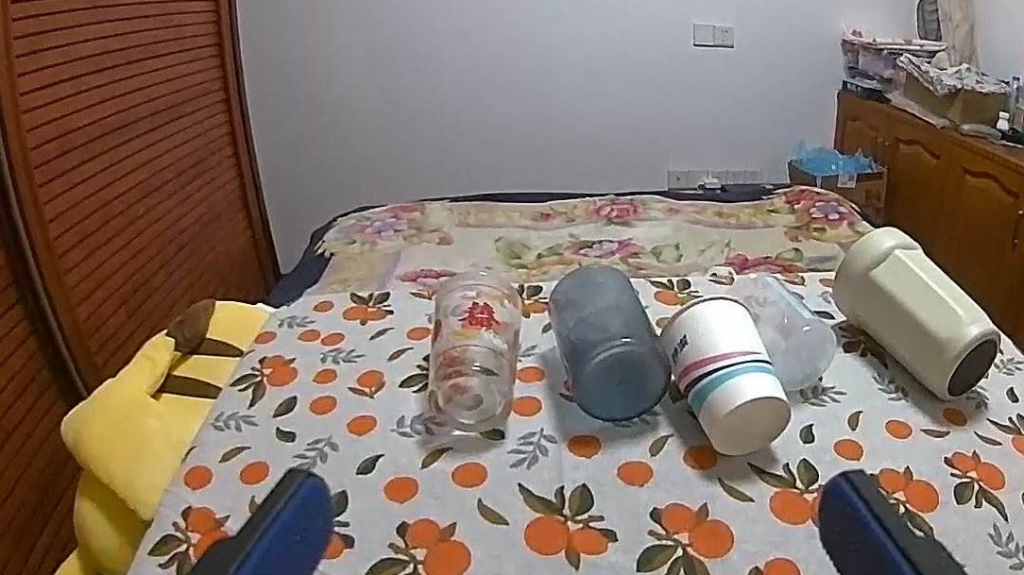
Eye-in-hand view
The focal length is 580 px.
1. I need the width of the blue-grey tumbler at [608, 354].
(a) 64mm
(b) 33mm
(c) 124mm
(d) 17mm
a
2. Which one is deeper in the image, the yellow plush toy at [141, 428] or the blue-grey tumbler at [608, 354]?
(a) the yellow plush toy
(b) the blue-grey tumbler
a
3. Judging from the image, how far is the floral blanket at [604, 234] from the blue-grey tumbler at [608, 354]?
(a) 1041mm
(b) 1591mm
a
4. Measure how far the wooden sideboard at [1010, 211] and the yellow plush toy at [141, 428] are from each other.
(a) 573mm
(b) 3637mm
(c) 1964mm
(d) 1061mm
c
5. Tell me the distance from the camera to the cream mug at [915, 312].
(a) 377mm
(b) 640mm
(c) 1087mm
a
